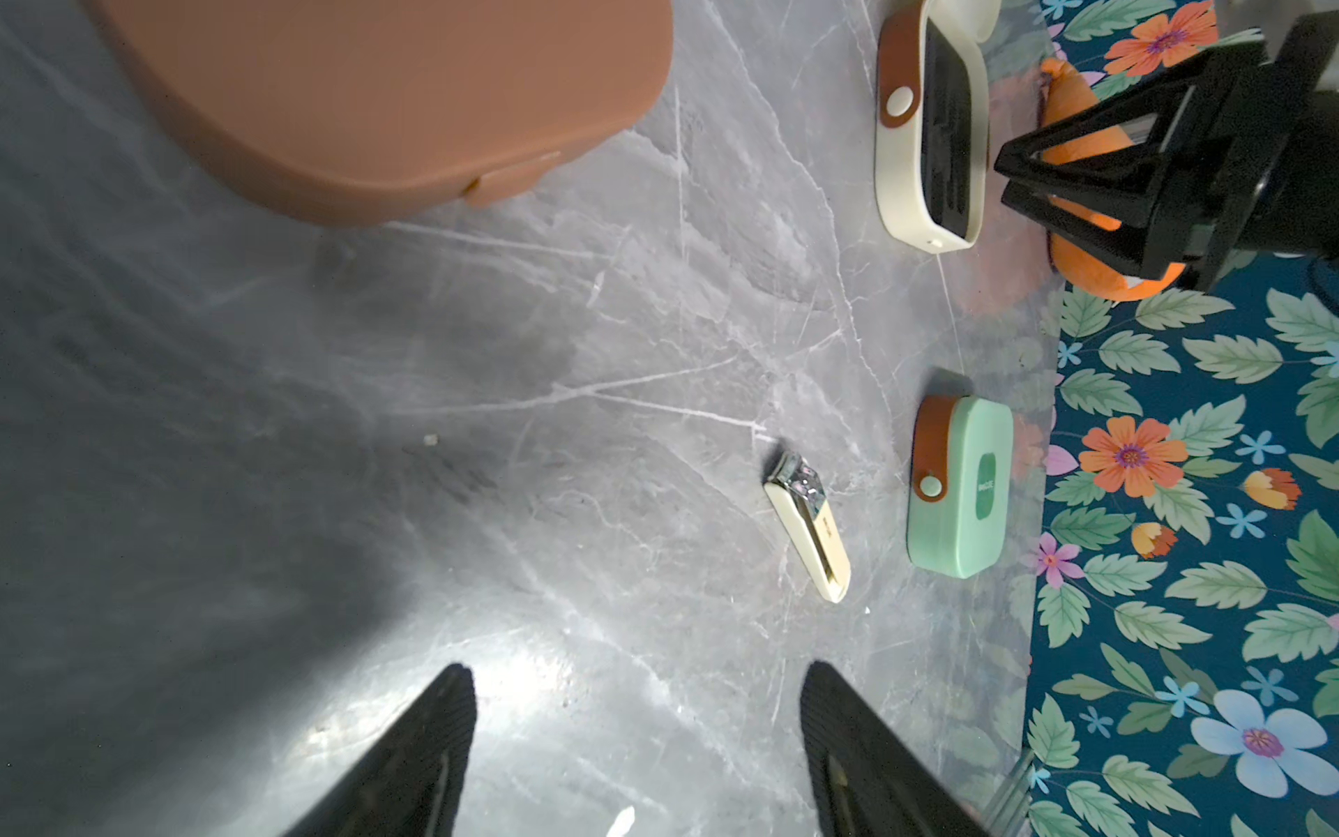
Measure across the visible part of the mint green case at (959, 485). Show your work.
Actual span ~ 10.3 cm
Edge pixels: (951, 575), (968, 396)
Span in the image = sqrt((968 - 951)**2 + (575 - 396)**2) = 180 px
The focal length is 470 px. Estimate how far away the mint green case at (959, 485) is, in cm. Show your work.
Depth = focal length * actual span / span in the image = 470 * 10.3 / 180 = 26.9 cm
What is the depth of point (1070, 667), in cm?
57.6
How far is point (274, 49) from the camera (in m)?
0.068
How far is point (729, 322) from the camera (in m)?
0.175
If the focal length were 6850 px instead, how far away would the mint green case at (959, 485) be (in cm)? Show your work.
Depth = focal length * actual span / span in the image = 6850 * 10.3 / 180 = 392.0 cm
